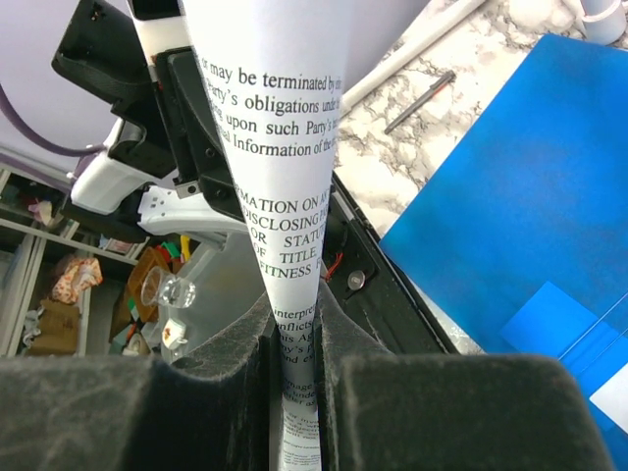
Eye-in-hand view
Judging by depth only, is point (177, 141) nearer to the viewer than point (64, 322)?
Yes
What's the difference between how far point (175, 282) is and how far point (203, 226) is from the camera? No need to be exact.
304 mm
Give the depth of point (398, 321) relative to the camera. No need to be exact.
484 mm
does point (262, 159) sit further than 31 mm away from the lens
Yes
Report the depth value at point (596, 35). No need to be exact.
407 mm
